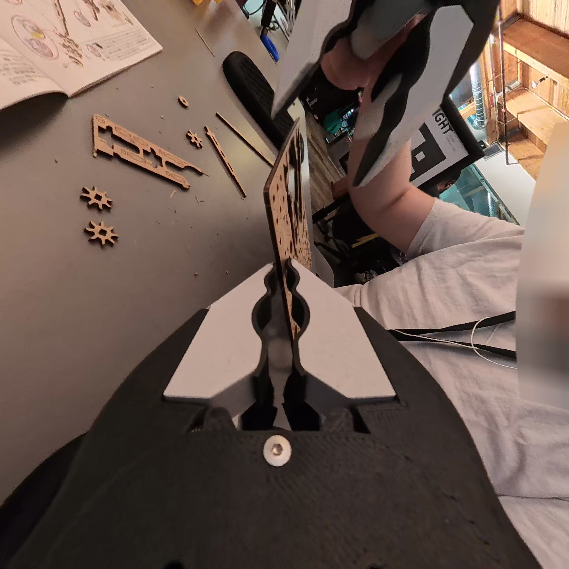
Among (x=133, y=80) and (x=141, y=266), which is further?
(x=133, y=80)

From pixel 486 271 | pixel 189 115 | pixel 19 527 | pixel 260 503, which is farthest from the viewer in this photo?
pixel 486 271

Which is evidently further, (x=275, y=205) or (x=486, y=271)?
(x=486, y=271)

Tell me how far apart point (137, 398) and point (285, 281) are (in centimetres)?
9.2

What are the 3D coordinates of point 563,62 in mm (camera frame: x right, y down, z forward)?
(3706, -2942, 3171)

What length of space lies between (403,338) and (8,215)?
1.214 feet

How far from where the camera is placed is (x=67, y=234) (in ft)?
0.404

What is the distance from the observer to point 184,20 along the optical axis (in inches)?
11.88

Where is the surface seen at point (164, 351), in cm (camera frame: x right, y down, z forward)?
(-3.9, 2.2, 7.8)

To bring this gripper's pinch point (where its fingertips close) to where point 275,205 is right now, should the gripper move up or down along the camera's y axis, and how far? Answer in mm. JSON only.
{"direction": "up", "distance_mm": 26}

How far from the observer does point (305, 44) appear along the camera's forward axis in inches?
4.16

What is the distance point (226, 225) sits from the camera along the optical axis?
8.87 inches

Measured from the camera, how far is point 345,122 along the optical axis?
4.283 metres

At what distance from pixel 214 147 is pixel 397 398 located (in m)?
0.282

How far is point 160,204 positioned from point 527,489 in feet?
1.316

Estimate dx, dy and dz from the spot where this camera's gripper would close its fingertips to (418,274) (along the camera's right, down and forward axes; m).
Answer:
(0.209, -0.001, 0.220)

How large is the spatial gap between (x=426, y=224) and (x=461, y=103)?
22.239 feet

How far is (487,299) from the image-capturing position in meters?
0.307

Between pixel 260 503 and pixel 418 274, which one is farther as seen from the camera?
pixel 418 274

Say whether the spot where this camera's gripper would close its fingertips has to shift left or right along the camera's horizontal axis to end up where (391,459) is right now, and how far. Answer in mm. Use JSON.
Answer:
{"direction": "right", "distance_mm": 22}

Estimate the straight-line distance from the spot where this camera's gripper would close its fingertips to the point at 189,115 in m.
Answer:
0.203

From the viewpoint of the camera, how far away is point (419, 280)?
366mm

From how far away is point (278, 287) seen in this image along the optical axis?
25.2 cm

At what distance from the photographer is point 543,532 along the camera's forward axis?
0.675ft

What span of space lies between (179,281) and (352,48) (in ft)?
0.656

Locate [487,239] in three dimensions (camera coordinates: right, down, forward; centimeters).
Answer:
(29.9, -6.6, 35.2)

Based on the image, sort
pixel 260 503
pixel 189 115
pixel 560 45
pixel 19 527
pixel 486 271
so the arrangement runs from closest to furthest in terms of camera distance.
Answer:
pixel 260 503
pixel 19 527
pixel 189 115
pixel 486 271
pixel 560 45
